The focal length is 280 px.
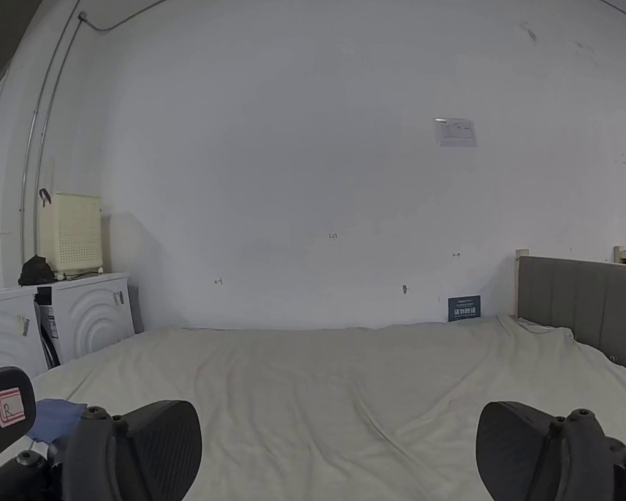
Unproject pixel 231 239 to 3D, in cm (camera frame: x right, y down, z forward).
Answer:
(-43.6, -5.9, 149.3)

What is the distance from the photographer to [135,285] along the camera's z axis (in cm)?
163.7

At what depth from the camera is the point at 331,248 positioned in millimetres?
1396

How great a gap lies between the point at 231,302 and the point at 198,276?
24.8 cm

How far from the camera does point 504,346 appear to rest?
789 mm

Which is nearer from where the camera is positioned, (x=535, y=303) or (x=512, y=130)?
(x=535, y=303)

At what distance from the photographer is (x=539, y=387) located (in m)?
0.502

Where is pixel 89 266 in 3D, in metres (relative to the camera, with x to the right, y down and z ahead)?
(-1.387, 0.071, 1.417)

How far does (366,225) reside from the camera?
1366mm

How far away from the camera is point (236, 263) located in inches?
58.60

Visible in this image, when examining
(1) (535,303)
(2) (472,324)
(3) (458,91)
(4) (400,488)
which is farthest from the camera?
(3) (458,91)

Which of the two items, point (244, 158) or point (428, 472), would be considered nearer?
point (428, 472)

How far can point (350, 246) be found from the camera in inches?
54.31

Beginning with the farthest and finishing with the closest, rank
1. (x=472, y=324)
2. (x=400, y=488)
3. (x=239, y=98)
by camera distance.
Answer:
(x=239, y=98), (x=472, y=324), (x=400, y=488)

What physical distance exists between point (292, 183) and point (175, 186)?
727mm

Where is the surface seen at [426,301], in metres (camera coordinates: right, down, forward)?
(0.558, 0.248, 1.309)

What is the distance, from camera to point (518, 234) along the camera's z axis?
1.210 m

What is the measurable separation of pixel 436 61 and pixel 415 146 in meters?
0.574

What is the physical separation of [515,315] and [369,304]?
72.8 centimetres

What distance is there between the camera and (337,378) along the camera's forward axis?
30.77 inches

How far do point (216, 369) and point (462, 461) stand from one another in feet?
2.598

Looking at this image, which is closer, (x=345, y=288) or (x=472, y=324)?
(x=472, y=324)

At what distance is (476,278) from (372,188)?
0.692m
